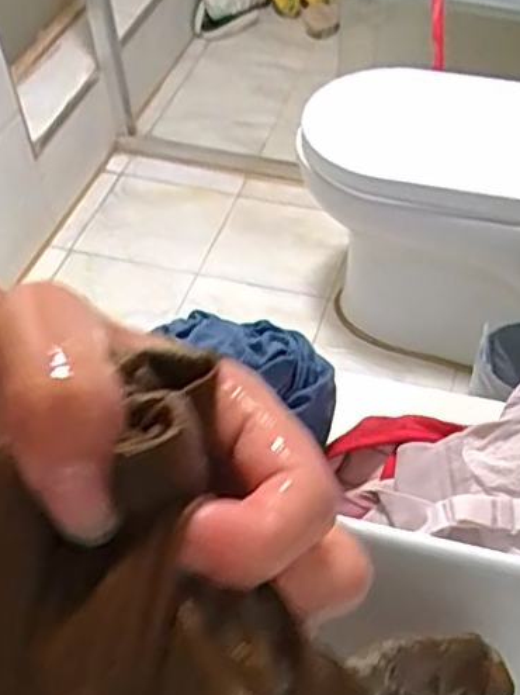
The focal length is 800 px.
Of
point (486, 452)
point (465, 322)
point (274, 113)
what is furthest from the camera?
point (274, 113)

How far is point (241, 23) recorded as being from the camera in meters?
2.230

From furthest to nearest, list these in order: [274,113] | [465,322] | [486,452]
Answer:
[274,113] → [465,322] → [486,452]

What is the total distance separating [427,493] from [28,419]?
30.9cm

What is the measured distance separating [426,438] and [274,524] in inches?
12.52

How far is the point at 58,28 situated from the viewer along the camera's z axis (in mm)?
1842

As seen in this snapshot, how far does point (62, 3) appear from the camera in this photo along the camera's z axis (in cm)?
184.9

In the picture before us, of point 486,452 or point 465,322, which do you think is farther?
point 465,322

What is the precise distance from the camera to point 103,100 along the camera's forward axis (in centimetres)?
193.0

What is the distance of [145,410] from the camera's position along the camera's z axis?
0.521 ft

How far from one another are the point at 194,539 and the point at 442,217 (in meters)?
1.211

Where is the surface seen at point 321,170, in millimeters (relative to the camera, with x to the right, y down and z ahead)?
(103, -273, 1358)

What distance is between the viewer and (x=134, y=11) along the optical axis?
7.155ft

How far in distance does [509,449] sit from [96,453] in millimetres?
326

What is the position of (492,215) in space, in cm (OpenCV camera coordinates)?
(36.8, -20.0, 128.8)

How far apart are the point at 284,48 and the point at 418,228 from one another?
1.019 meters

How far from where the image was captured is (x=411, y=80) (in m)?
1.467

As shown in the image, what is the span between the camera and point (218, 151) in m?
1.998

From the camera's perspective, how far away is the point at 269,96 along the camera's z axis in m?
2.098

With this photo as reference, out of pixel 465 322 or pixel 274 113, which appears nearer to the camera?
pixel 465 322

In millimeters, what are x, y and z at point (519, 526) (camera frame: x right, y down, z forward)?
(137, 94, 401)
